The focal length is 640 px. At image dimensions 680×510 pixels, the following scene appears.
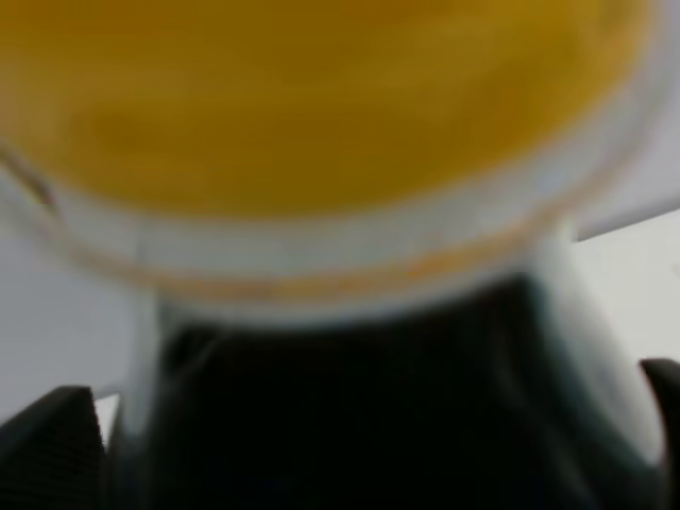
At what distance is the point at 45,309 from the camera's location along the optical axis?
252mm

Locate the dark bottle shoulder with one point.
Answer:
(362, 405)

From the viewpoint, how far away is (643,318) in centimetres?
26.4

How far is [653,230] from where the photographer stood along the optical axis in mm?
302

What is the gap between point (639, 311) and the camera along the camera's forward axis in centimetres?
26.7

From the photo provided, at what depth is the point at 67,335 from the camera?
0.258 meters

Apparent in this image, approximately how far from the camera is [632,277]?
0.282 meters

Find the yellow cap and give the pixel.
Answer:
[319, 97]

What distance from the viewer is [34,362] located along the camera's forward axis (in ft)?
0.848

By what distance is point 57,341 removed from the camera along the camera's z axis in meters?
0.258
